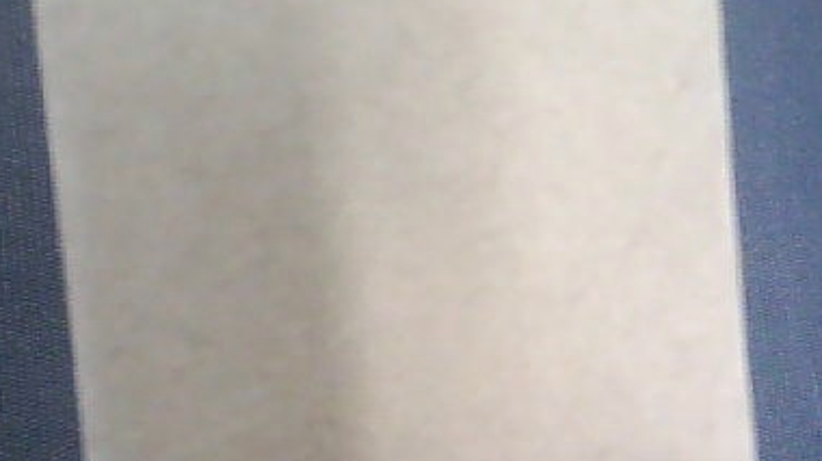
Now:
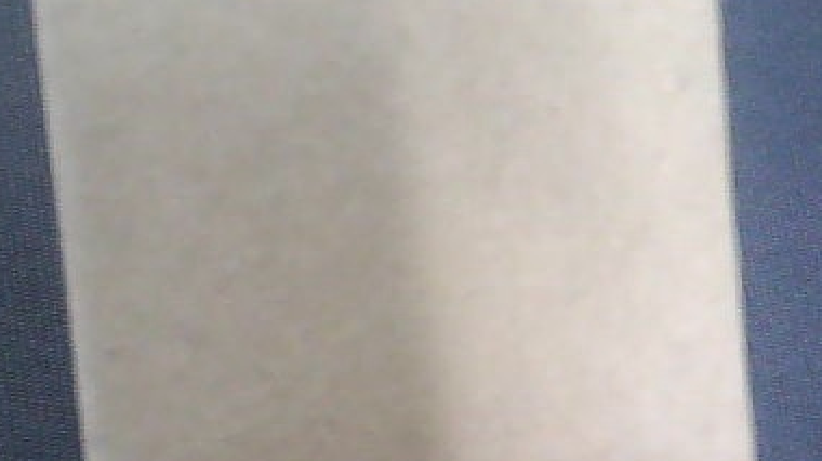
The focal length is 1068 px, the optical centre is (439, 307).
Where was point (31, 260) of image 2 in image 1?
[15, 249]
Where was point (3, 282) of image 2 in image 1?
out of view
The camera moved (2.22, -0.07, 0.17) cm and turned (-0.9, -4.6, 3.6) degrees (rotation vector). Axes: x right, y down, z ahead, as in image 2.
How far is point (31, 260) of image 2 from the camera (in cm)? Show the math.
Same point in image 1: (15, 249)
Lens distortion: small
Corrected for the turn = (15, 249) rotated by (0.9, 4.6, -3.6) degrees = (108, 257)
Parallax in x = 108 − 31 = 77 px
Pixels from centre = 108 − 439 = -331 px
Depth = (focal length × move right − pixels from centre × move ahead) / parallax = (1068 × 2.22 − (-331) × 0.17) / 77 = (2370.96 − (-56.27)) / 77 = 2427.23 / 77 = 31.5 cm
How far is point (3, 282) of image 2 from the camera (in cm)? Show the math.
Same point in image 1: out of view, so can't triangulate
Estimated depth ≈ 31.7 cm
